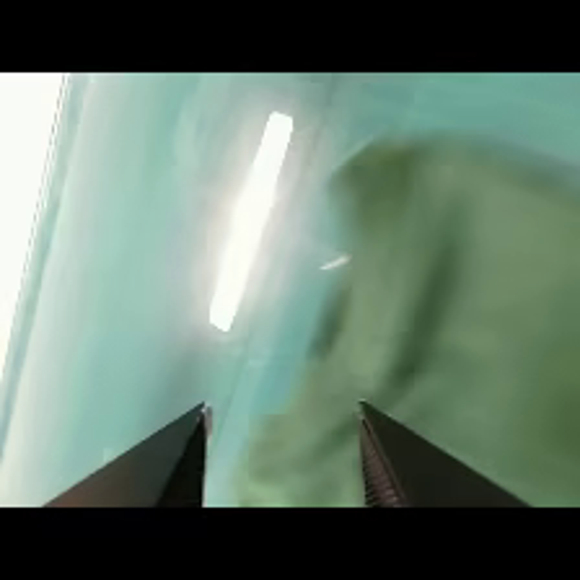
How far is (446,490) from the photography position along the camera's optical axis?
13.2cm

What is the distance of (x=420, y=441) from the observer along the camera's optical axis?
0.528 ft

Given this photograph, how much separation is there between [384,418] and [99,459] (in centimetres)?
37.5

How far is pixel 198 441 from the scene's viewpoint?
0.18 meters

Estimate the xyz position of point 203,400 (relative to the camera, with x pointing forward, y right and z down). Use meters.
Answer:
(0.418, -0.034, 0.055)

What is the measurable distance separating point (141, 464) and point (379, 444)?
0.214ft

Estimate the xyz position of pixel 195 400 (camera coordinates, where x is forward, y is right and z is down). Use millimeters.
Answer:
(423, -40, 56)

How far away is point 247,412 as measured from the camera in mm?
388

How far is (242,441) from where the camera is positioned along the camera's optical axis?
1.290 feet

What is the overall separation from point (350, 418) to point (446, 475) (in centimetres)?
19.2

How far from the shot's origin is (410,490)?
0.14 metres

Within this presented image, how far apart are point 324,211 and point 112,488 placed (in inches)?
9.36

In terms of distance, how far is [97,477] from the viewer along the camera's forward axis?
0.14 meters

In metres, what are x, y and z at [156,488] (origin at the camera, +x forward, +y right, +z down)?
(0.141, -0.023, 0.039)

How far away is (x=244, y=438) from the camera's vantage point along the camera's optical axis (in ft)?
1.28

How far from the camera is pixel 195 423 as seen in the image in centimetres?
17.8
